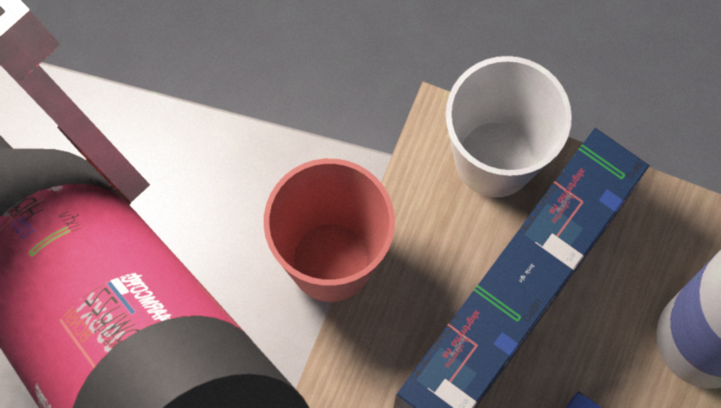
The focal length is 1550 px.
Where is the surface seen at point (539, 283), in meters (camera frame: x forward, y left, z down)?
(0.833, -0.096, 0.043)

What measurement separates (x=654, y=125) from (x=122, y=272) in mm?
1151

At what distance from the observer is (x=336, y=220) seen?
0.91m

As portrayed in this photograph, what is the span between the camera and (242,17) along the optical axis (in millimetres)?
1667

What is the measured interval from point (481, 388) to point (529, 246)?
0.08 metres

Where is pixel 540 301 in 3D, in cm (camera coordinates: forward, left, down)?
(83.0, -9.6, 5.2)

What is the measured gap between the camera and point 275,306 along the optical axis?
911 mm

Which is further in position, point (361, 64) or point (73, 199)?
point (361, 64)

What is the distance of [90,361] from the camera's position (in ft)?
1.75

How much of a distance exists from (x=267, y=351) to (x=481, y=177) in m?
0.16

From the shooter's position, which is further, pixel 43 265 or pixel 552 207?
pixel 552 207

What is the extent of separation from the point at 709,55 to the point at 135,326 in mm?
1229

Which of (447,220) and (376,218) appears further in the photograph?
(447,220)

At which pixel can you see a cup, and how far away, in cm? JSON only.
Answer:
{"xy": [506, 123], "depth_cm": 93.6}

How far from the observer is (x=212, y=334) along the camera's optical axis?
20.97 inches

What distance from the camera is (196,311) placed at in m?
0.55

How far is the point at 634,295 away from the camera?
3.000 ft

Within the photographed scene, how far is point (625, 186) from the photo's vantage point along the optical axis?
2.781 feet
